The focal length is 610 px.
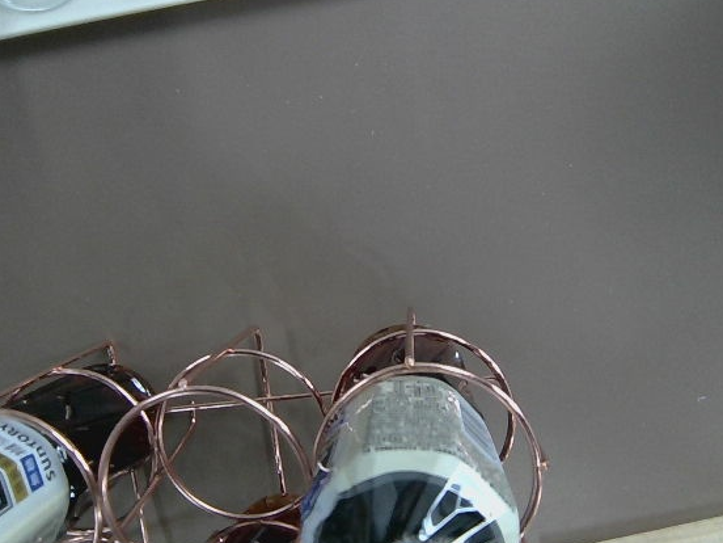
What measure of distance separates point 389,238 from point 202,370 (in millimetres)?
138

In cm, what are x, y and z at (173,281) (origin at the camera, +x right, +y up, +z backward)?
(-10.8, -0.6, -34.8)

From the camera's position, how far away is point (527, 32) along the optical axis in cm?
34.3

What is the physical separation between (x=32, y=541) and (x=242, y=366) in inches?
5.94

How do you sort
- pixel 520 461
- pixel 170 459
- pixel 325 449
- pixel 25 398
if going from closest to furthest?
pixel 325 449 < pixel 25 398 < pixel 170 459 < pixel 520 461

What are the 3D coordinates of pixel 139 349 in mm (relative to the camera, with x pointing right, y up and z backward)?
(-130, -46, -354)

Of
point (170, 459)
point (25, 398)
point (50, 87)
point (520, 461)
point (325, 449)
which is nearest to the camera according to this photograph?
point (325, 449)

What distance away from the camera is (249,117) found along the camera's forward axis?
33.5 cm

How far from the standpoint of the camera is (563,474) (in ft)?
1.313

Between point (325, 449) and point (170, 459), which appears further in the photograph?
point (170, 459)

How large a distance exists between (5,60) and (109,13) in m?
0.061

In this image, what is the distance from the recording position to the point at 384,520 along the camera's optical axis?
168 mm

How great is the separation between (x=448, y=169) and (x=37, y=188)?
0.231 metres

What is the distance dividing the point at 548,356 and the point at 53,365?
0.298 m

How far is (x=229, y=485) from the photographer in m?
0.377

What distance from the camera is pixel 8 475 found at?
0.731 feet

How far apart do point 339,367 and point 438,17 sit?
0.210m

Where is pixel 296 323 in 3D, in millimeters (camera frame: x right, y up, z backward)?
(-39, -31, -361)

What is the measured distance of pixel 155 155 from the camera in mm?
334

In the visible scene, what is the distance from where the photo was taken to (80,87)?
32.3 centimetres

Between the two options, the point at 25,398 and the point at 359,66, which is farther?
the point at 359,66

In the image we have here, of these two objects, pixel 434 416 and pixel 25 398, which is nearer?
pixel 434 416

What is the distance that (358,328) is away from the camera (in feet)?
1.199
